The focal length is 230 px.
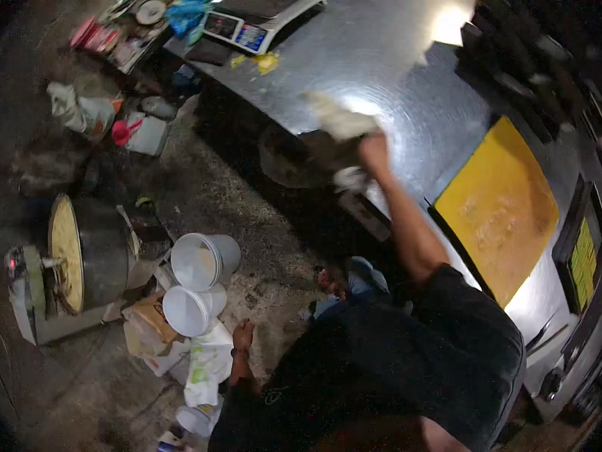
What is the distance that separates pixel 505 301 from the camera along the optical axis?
17.74 inches

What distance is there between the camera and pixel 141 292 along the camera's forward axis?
1.358m

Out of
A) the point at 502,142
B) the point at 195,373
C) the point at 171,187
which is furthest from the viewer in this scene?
the point at 171,187

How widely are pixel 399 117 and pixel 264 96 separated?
369mm

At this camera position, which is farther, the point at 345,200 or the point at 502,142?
the point at 345,200

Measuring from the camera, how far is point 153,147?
1311 mm

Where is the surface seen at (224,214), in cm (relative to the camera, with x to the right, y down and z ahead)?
(-47.9, -7.4, 139.0)

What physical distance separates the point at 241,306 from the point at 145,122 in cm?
135.7

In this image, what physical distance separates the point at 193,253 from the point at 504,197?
136.8 centimetres

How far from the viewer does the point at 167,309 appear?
1085mm

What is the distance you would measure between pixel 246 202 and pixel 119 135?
104.1cm

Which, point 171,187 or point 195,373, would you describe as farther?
point 171,187

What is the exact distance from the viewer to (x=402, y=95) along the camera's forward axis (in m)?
0.521

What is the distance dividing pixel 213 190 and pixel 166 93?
0.801 metres

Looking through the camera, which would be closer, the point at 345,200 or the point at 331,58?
the point at 331,58

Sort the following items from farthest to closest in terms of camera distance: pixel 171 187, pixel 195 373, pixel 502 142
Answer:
pixel 171 187 → pixel 195 373 → pixel 502 142

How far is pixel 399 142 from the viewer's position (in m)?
0.528

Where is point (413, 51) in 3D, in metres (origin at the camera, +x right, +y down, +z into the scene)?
(0.352, -0.550, 0.506)

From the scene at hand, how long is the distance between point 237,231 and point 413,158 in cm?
111.7

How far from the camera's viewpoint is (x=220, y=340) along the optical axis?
47.91 inches

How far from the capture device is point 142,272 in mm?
1197

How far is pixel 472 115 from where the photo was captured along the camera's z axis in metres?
0.477

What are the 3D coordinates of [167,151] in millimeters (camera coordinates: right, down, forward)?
(-961, -533, 1404)
